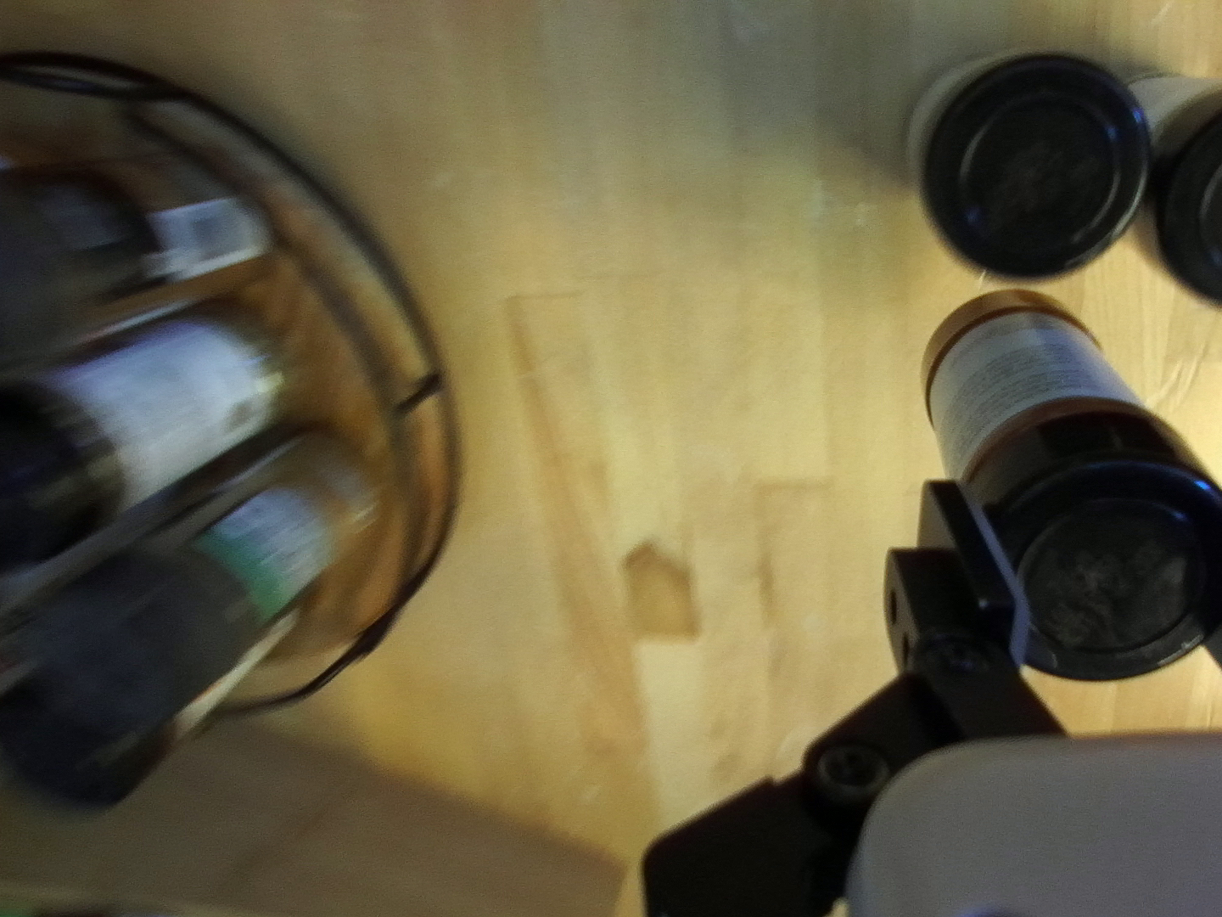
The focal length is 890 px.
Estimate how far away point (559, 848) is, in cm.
42.8
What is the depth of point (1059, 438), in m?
0.158
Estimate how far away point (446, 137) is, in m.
0.292
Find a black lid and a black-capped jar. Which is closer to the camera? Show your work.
Black lid: pixel (1036, 164), depth ≈ 17.3 cm
Black-capped jar: pixel (1110, 514), depth ≈ 14.9 cm
Depths: 14.9 < 17.3
Closer: black-capped jar
